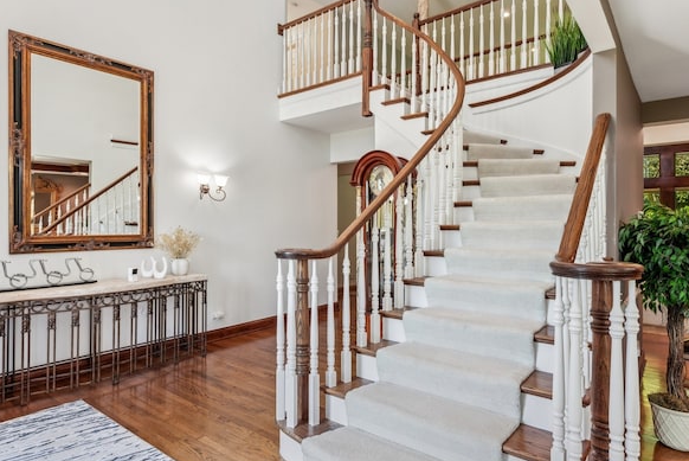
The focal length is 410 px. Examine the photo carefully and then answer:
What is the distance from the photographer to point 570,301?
160 cm

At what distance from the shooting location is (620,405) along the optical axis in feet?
4.75

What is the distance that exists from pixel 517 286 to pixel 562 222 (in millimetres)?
720

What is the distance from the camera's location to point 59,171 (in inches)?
136

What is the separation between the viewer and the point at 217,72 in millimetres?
4633

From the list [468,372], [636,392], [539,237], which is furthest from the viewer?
[539,237]

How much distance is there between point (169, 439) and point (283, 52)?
463 cm

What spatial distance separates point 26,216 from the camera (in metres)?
3.28

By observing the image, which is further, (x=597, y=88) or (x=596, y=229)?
(x=597, y=88)

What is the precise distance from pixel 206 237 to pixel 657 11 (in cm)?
422

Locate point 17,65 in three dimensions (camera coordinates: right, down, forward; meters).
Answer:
(-2.57, -1.29, 3.22)

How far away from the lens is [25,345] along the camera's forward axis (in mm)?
3259

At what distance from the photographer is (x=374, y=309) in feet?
8.81

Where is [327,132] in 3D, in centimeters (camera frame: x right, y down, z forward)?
(-26, -146, 614)

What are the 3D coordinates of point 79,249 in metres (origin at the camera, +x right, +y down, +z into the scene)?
(-2.32, 0.17, 3.60)

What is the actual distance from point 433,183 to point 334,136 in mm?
3283

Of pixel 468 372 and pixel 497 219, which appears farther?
pixel 497 219

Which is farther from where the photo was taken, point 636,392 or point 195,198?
point 195,198

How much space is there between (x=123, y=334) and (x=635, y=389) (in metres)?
3.98

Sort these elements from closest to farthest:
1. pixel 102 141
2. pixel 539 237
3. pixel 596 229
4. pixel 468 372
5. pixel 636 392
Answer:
pixel 636 392
pixel 468 372
pixel 596 229
pixel 539 237
pixel 102 141

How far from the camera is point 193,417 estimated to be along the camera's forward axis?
273 centimetres

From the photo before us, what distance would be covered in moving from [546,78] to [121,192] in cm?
442

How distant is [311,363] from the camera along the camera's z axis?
2297 mm
